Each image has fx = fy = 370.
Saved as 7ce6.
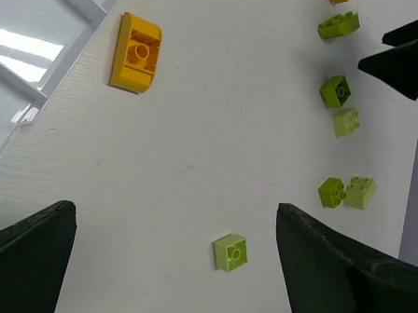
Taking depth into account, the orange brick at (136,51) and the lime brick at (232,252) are 233 mm apart.
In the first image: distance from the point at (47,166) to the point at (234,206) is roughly 220 mm
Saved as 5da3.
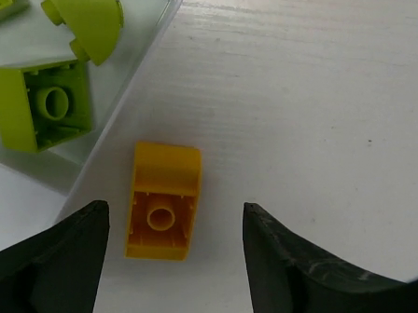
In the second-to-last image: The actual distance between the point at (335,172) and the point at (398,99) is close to 215 mm.
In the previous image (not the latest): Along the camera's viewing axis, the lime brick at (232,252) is 405 mm out.
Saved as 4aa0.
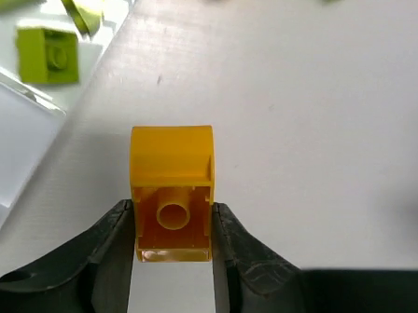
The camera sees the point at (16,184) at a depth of 248 mm.
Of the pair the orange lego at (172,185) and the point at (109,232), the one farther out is the orange lego at (172,185).
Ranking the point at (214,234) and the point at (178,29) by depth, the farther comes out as the point at (178,29).
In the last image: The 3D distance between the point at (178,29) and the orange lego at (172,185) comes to 164 mm.
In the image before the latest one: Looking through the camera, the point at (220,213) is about 201 mm away.
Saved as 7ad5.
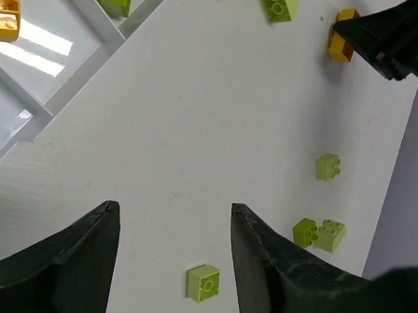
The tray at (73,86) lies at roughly 272 mm from the camera.
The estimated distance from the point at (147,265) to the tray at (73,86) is 196 mm.
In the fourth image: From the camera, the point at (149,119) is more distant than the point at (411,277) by 308 mm.
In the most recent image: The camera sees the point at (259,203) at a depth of 480 mm.
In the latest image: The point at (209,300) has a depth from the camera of 448 mm.
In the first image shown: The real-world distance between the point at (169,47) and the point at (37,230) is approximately 275 mm.
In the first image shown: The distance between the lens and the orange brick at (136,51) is 322 mm.
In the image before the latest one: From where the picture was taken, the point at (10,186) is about 247 mm away.
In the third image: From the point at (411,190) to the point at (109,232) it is 336 mm.
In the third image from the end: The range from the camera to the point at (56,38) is 155 mm.
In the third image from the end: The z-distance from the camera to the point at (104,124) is 168 mm.
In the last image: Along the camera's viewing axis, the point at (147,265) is 371 mm out.
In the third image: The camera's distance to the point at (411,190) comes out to 357 mm.
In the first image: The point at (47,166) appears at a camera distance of 289 mm.
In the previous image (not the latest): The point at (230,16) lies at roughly 272 mm from the camera.
